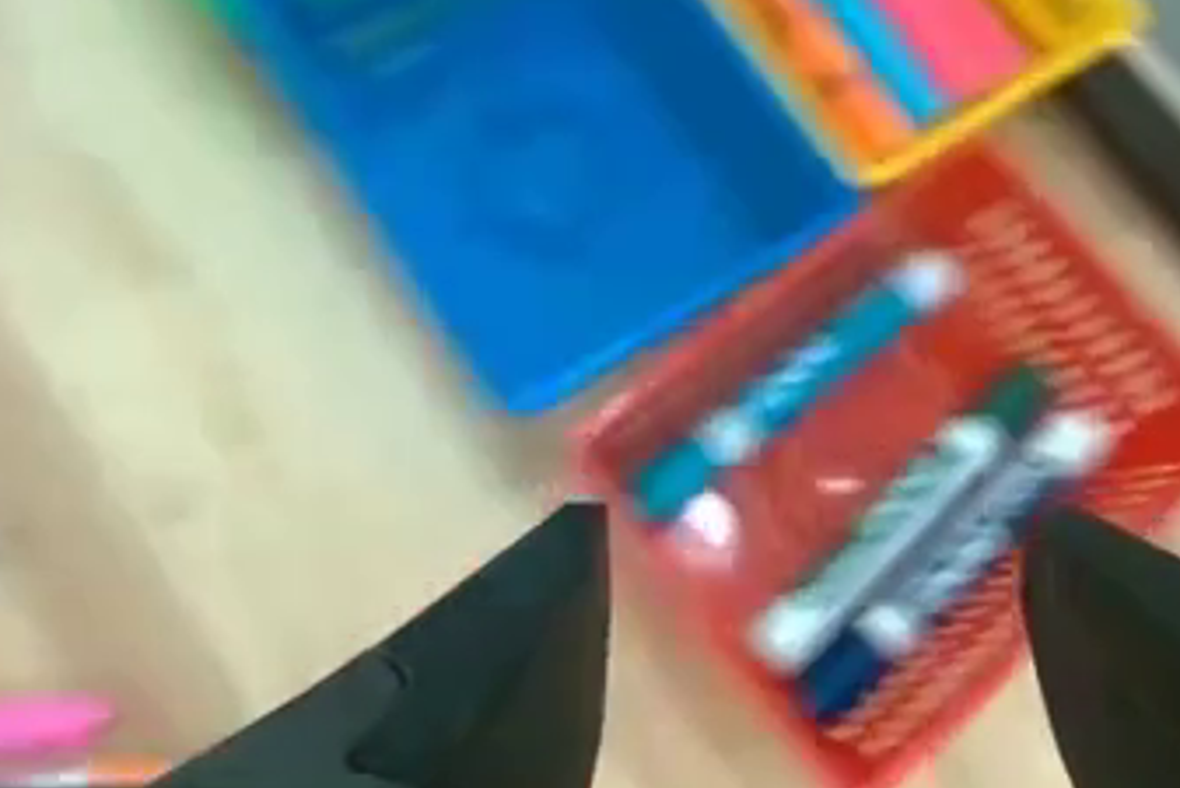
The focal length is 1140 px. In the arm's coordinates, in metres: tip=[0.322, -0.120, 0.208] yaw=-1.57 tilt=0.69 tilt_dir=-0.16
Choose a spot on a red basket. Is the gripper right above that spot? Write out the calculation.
Red basket: pixel (989, 467)
Spot straight below the gripper: (646, 658)
Offset right in the image ≈ 0.098 m
Offset up in the image ≈ 0.054 m
Image right, in the arm's axes = (cos(yaw), sin(yaw)) = (cos(-1.57), sin(-1.57)) = (0.001, -1.000)
Image up, in the arm's axes = (-sin(yaw), cos(yaw)) = (1.000, 0.001)
Move = offset right × image right + offset up × image up = 0.098 × (0.001, -1.000) + 0.054 × (1.000, 0.001) = (0.054, -0.098) m
Goal = tip + move = (0.322, -0.120) + (0.054, -0.098) = (0.376, -0.218) m
Length of the move = √(0.054² + (-0.098)²) = 0.112 m
Lined up (within 0.02 m)? 0.112 ≥ 0.02, so no
